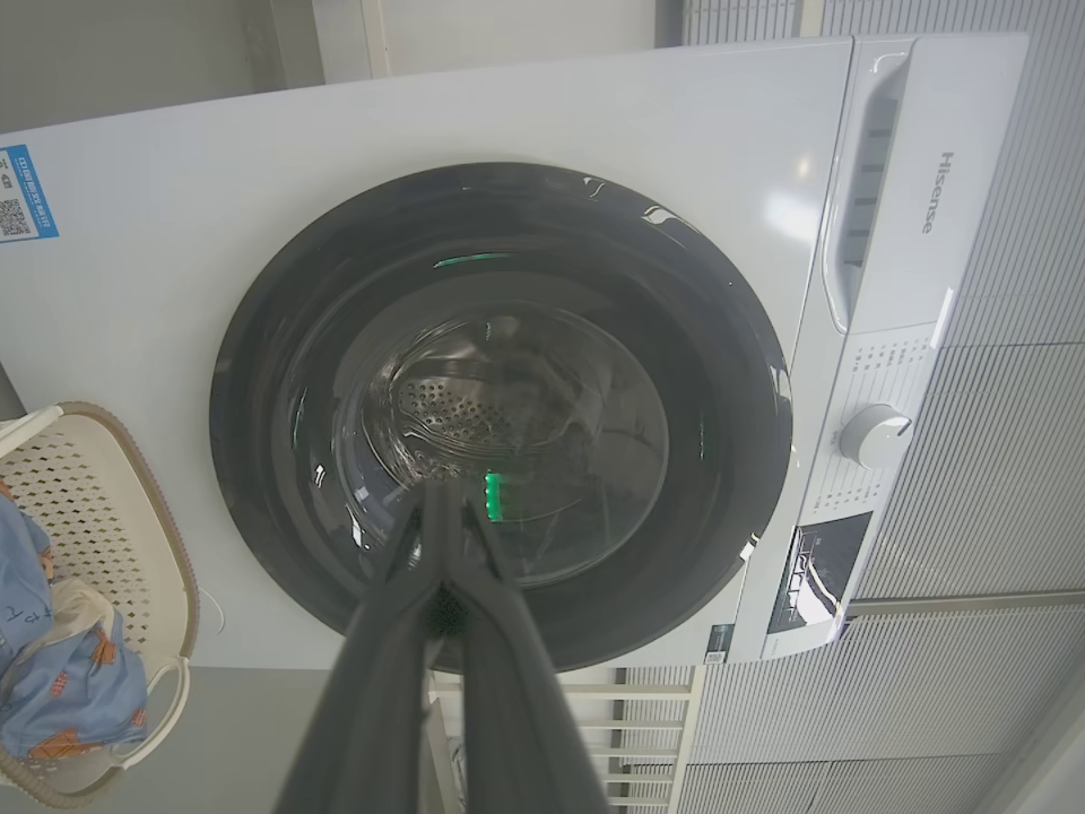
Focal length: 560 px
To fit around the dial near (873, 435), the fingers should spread 47 millimeters.
